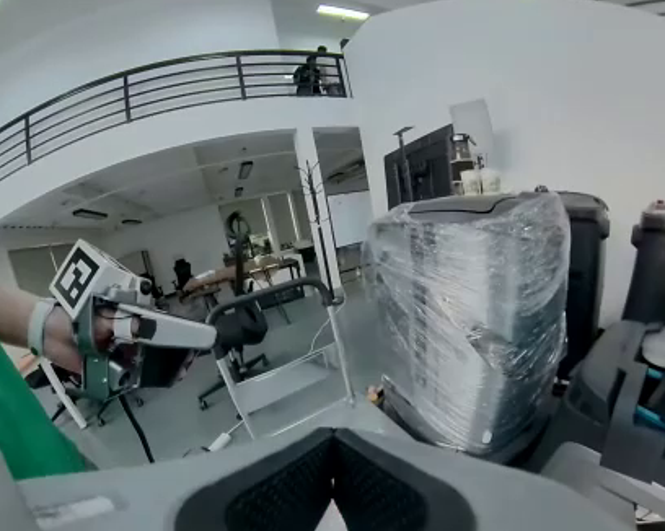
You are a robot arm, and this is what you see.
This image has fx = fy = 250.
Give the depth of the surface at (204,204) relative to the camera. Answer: approximately 5.090 meters
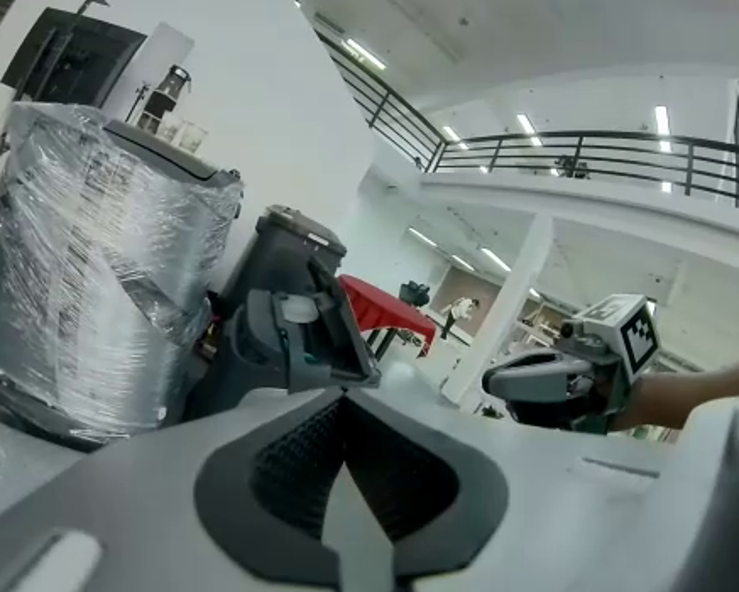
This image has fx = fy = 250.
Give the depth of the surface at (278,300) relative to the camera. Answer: approximately 0.990 meters
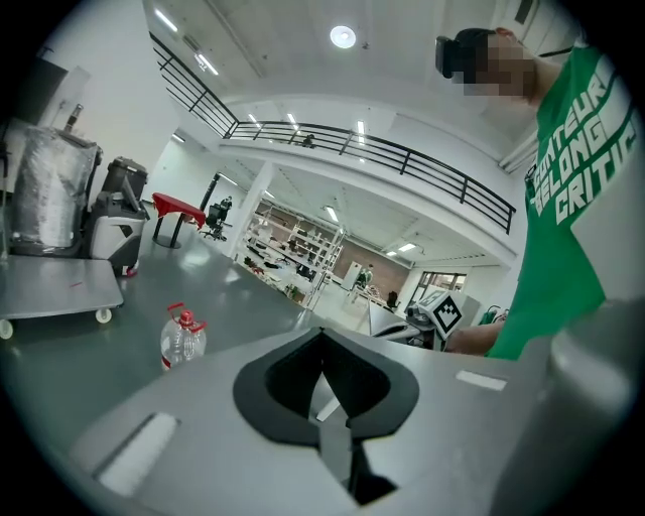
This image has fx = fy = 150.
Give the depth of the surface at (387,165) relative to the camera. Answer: approximately 2.540 meters
